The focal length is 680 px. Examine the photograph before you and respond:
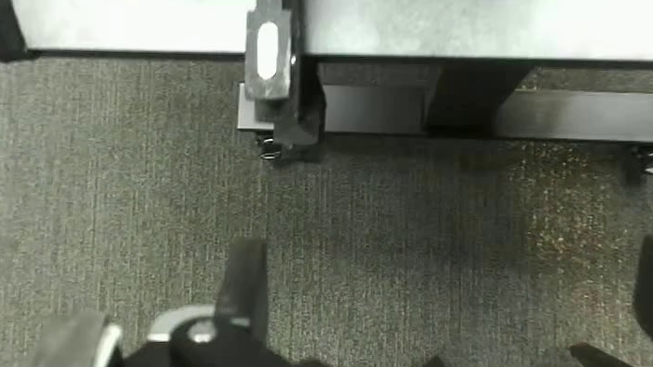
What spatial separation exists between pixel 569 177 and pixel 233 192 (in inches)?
20.26

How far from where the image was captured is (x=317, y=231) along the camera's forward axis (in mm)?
1062

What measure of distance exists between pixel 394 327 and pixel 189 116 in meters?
0.461

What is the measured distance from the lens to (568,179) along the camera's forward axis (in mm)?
1024

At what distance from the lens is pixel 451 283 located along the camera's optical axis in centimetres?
103.2

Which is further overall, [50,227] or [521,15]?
[50,227]

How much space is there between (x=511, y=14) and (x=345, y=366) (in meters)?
0.832

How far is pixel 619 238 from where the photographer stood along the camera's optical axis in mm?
1008

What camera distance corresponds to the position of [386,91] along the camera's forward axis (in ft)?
3.307

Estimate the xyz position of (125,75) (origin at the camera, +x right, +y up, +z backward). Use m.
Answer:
(-0.324, 0.174, -1.112)

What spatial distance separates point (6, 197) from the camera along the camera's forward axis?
43.93 inches

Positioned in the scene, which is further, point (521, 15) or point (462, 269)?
point (462, 269)

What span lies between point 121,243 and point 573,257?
69.7 centimetres

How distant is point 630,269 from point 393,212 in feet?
1.175

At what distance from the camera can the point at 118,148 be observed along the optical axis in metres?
1.103

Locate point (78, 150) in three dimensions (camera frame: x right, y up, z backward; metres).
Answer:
(-0.399, 0.053, -1.109)

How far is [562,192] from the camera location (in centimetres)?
102.3

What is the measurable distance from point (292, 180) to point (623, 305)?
529 mm

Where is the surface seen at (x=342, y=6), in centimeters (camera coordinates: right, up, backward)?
(0.7, 7.6, -29.6)

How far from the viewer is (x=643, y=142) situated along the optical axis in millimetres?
937
